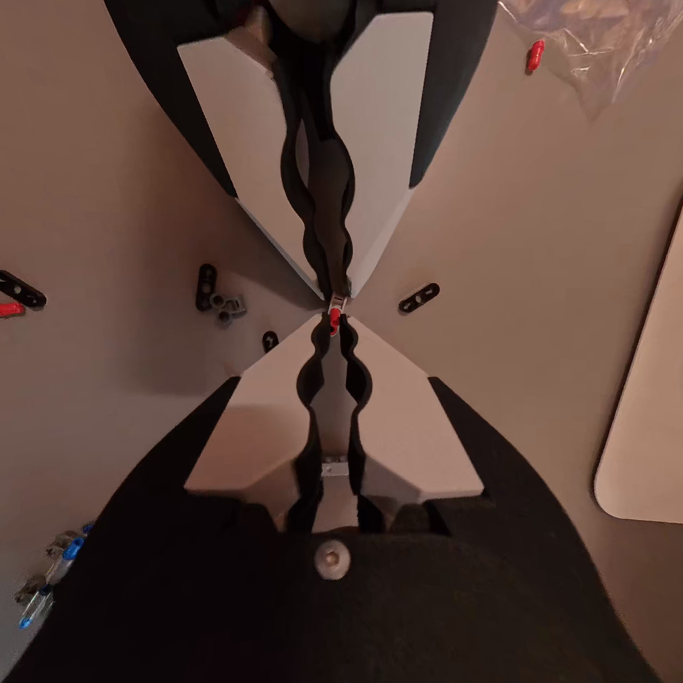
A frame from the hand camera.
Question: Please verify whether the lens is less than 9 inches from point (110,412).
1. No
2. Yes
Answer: 2

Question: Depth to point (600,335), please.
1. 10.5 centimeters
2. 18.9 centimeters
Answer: 2

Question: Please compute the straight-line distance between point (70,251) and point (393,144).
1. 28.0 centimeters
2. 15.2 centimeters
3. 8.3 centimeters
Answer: 2

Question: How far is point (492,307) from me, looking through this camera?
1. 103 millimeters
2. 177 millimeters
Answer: 2

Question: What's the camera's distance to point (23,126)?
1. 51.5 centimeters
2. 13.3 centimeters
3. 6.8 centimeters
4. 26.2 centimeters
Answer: 2

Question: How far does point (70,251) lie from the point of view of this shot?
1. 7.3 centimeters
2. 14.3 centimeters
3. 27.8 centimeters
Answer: 2

